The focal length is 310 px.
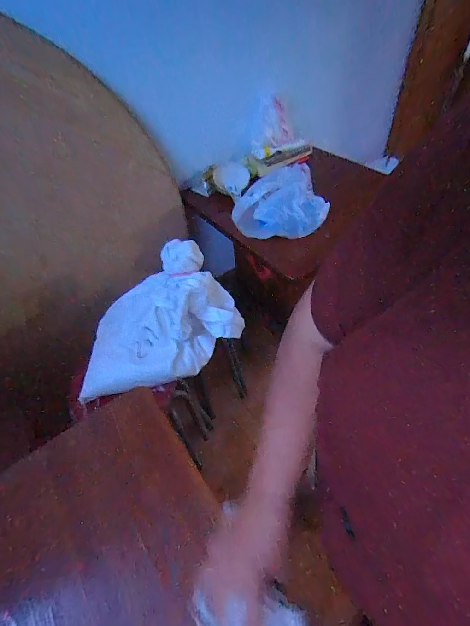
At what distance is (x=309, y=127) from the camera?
1.161 meters

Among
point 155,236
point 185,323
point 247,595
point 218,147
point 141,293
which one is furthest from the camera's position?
point 155,236

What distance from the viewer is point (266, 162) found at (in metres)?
1.177

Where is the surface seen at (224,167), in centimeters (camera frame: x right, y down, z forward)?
(-3.7, -49.9, 107.0)

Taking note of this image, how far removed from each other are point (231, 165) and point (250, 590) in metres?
1.097

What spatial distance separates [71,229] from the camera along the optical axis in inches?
30.66

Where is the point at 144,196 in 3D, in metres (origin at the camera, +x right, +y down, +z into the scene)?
(-0.272, -0.352, 0.938)

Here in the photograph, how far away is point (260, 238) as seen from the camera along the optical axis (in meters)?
0.924

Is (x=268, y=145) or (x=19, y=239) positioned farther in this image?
(x=268, y=145)

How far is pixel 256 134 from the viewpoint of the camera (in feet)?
3.511

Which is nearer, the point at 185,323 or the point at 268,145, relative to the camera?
the point at 185,323

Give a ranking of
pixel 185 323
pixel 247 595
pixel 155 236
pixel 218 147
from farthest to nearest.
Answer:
1. pixel 155 236
2. pixel 218 147
3. pixel 185 323
4. pixel 247 595

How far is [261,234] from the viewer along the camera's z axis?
0.911 metres

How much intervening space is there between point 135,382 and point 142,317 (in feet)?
0.522

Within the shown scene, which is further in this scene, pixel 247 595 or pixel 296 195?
pixel 296 195

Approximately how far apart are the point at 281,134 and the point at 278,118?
3.57 inches

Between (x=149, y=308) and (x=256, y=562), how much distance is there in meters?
0.572

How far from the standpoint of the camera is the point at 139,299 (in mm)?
783

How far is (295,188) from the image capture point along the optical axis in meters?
0.915

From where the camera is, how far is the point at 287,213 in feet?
2.939

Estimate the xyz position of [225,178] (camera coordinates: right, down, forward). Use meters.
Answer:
(-0.036, -0.483, 1.117)

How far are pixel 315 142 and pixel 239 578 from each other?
1382 millimetres

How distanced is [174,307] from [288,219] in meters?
0.421
